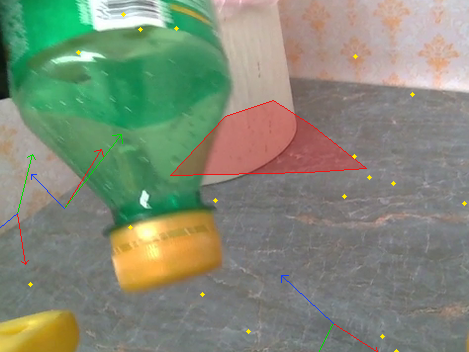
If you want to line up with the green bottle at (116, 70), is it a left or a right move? From what I can see, left.
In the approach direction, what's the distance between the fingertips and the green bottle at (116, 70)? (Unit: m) 0.032 m forward.
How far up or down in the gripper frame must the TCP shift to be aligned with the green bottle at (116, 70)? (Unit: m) Shift 0.056 m up to line up.
